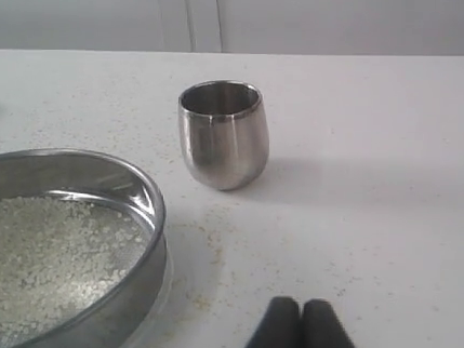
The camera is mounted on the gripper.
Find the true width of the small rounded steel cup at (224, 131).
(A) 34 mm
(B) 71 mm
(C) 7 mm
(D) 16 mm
B
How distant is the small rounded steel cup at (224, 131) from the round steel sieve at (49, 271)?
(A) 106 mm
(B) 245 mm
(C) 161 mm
C
